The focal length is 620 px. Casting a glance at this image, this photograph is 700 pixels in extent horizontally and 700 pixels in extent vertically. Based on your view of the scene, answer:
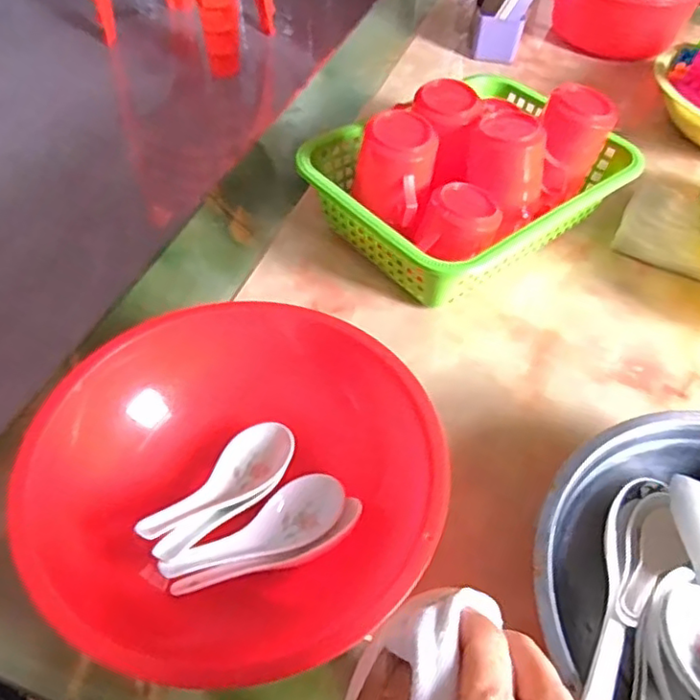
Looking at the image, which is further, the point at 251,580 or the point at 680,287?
the point at 680,287

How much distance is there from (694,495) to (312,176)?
389 mm

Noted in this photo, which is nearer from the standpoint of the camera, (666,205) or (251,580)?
(251,580)

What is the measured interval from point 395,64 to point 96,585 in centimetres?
78.0

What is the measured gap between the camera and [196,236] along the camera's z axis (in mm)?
616

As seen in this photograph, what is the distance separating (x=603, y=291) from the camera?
60.4cm

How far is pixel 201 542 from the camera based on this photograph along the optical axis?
0.38 m

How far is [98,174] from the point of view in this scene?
1442 millimetres

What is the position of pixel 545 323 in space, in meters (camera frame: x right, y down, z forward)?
(0.179, -0.024, 0.573)

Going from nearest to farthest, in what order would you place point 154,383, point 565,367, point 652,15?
point 154,383 < point 565,367 < point 652,15

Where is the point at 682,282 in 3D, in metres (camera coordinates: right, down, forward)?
(0.330, -0.067, 0.619)

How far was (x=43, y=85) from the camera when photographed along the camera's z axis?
1731 millimetres

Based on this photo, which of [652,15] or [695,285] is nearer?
[695,285]

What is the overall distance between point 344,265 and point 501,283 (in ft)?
0.49

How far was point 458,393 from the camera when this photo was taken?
0.51m

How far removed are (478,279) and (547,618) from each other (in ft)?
1.06

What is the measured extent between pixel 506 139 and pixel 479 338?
0.578 ft

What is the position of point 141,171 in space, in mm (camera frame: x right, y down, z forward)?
(-519, -445, 1553)

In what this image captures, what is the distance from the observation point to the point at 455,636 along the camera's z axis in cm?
23.6

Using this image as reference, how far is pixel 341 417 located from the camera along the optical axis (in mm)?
435

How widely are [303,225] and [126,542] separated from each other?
1.193 ft

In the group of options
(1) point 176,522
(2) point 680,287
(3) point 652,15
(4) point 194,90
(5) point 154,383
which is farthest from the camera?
(4) point 194,90

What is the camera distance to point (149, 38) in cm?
208.6
